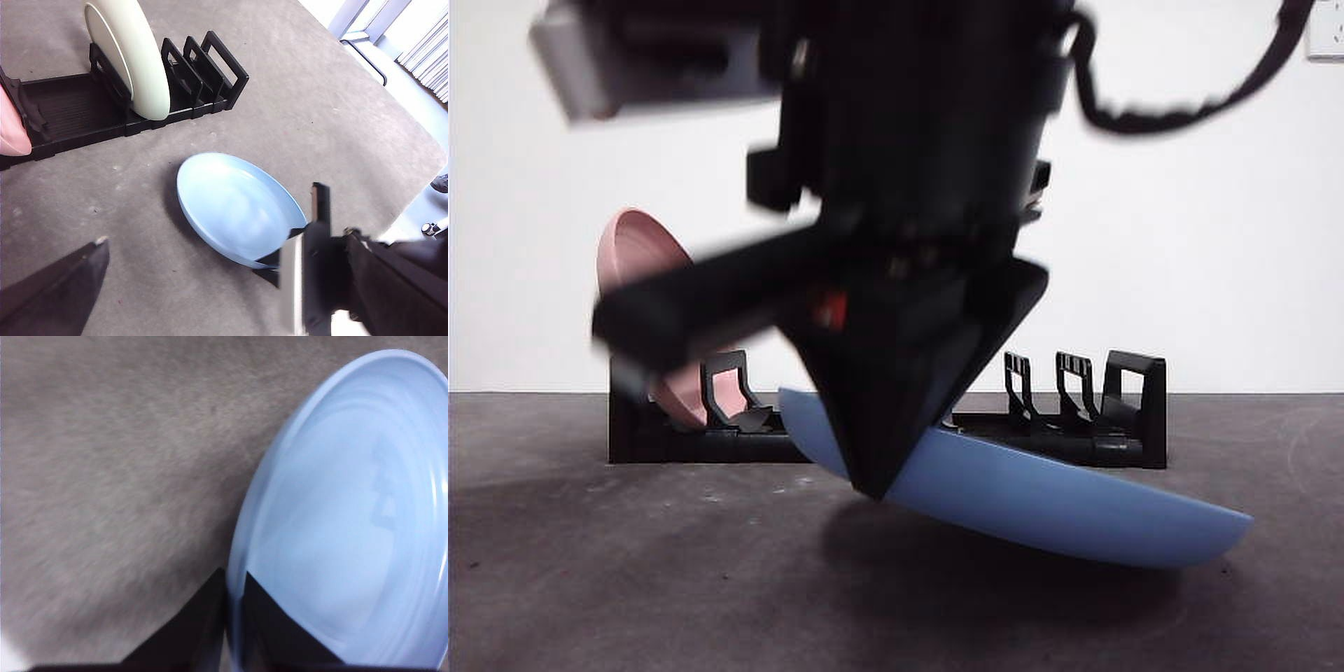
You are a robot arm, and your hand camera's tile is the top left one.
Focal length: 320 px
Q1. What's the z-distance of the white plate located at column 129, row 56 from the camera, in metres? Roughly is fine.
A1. Estimated at 0.35 metres.

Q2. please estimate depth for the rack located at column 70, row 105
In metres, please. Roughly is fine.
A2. It's 0.45 metres away.

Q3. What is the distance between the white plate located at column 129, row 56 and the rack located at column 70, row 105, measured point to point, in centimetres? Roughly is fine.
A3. About 16 centimetres, straight-line.

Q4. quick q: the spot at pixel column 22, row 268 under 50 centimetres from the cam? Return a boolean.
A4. true

